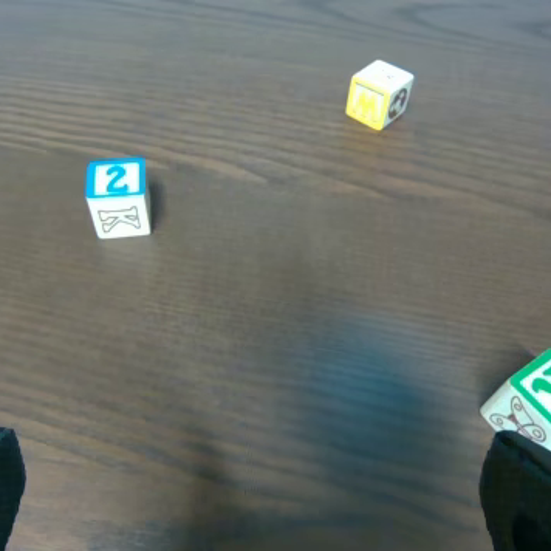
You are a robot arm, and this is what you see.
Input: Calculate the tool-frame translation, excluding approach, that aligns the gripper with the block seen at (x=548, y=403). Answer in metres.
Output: right: 0.115, then down: 0.054
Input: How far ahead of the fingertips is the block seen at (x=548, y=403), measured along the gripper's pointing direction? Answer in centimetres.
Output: 8.0
